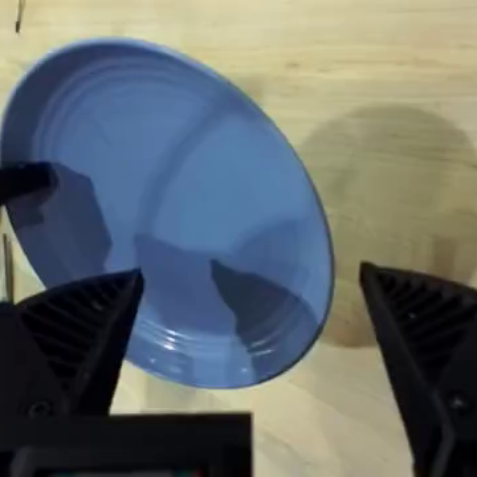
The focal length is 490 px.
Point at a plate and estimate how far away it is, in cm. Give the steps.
Location: (167, 199)
Edges: (22, 78), (313, 341)
Size in pixels = √((313 - 22)² + (341 - 78)²) = 392 px
True size ≈ 16.5 cm
Depth = focal length · true size / size in pixels = 490 · 16.5 / 392 = 20.6 cm
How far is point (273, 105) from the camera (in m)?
0.390
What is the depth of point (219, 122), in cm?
18.8
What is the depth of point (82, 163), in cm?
23.7
